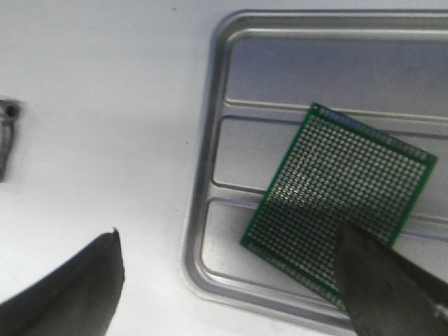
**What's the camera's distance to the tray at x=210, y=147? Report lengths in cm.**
18.7

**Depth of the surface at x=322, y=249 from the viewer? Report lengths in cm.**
16.4

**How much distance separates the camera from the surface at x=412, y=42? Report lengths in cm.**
16.9

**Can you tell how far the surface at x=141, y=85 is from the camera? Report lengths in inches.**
8.2

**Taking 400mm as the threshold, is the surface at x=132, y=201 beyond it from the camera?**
no

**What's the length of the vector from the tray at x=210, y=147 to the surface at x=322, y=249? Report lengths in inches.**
3.0

